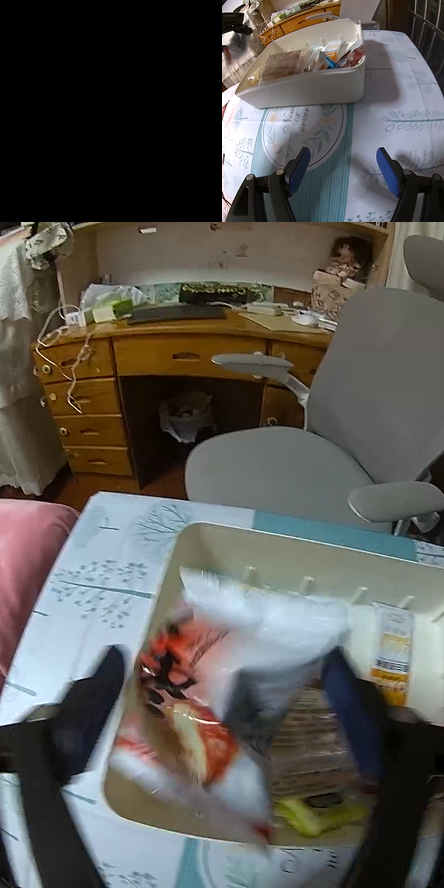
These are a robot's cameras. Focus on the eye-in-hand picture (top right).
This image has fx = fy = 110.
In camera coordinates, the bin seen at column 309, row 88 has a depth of 0.168 metres.
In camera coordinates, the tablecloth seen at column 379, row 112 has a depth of 0.185 metres.
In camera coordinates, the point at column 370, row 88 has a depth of 0.212 metres.
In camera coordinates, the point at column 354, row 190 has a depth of 0.138 metres.
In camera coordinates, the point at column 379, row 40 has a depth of 0.298 metres.
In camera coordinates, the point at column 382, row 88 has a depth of 0.206 metres.
